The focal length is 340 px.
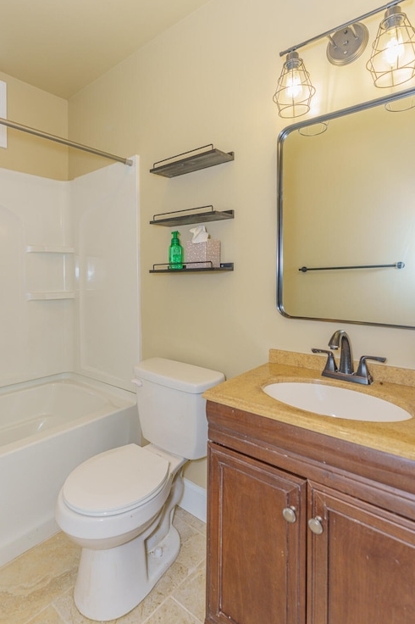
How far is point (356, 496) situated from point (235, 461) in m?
0.35

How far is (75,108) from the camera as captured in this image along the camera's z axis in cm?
248

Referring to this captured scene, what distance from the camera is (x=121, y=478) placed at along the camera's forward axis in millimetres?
1398

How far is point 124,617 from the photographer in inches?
53.1

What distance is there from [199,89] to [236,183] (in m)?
0.59

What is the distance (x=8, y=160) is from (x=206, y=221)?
1.62 meters

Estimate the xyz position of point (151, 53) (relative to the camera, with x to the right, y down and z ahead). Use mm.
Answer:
(-337, -1540, 1895)

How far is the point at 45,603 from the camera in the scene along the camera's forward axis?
1.38 meters

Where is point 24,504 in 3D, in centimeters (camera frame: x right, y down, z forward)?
(-87, 90, 161)

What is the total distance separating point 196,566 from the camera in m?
1.61

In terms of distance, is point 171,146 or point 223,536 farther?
point 171,146

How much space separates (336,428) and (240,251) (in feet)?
3.04

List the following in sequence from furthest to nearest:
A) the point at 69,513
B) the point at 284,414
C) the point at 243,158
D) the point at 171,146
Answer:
1. the point at 171,146
2. the point at 243,158
3. the point at 69,513
4. the point at 284,414

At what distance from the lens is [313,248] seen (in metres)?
1.40

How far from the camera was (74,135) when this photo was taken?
2.51m

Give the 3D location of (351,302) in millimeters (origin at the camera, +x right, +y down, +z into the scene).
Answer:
(544, -43, 1328)

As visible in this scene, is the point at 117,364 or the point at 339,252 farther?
the point at 117,364

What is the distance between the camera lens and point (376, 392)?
3.84 ft

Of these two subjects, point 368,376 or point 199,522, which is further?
point 199,522

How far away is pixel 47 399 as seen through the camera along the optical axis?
2.45 meters

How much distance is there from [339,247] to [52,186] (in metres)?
2.15

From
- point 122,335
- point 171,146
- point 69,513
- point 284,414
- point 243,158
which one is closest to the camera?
point 284,414

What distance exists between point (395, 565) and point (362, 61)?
1.53m
